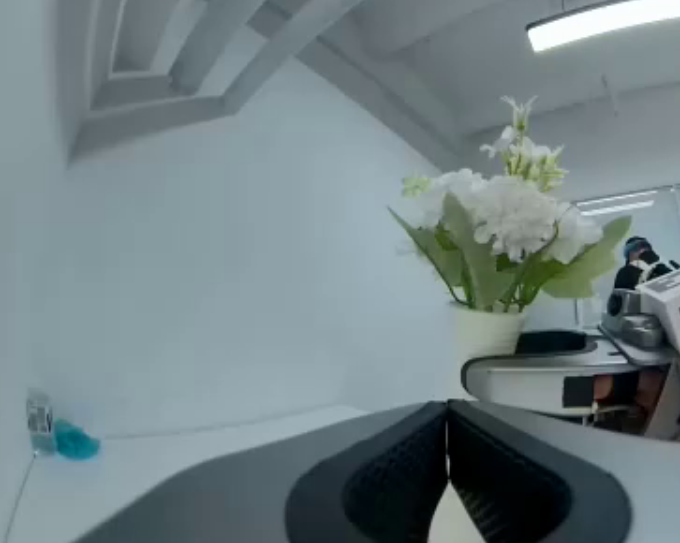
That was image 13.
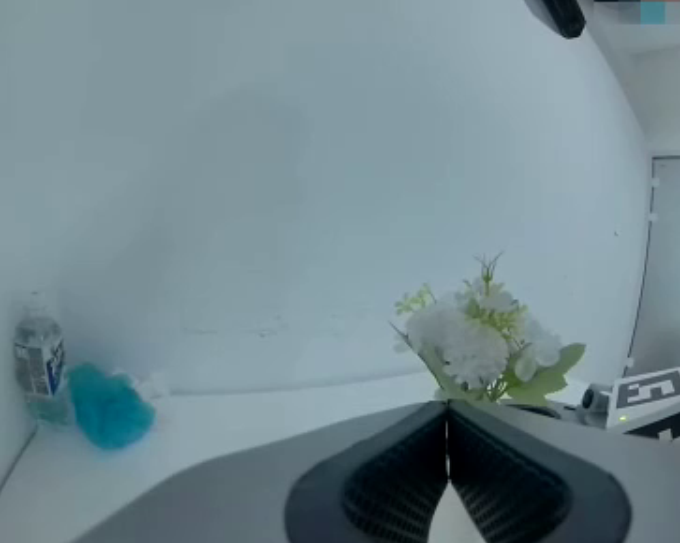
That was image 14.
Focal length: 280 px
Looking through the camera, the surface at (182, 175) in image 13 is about 0.44 metres away.
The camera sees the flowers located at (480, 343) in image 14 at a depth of 0.15 metres.
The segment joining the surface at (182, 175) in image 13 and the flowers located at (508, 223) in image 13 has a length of 0.49 metres.
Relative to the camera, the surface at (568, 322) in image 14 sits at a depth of 1.00 metres.
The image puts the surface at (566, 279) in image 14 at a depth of 0.93 metres.
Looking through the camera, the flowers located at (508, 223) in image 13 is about 0.11 metres away.
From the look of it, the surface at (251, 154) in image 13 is 0.51 metres from the camera.
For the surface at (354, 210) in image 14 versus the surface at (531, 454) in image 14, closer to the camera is the surface at (531, 454) in image 14.
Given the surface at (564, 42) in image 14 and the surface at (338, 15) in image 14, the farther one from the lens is the surface at (564, 42) in image 14.
